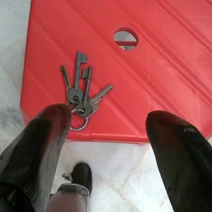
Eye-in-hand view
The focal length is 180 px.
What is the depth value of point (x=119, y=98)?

Around 8.6 in

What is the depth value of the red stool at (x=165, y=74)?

Around 8.9 in

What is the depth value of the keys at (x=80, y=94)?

Around 8.3 in

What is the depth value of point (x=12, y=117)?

Around 24.0 in

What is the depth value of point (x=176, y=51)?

Around 9.1 in

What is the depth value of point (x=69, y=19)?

Around 8.8 in

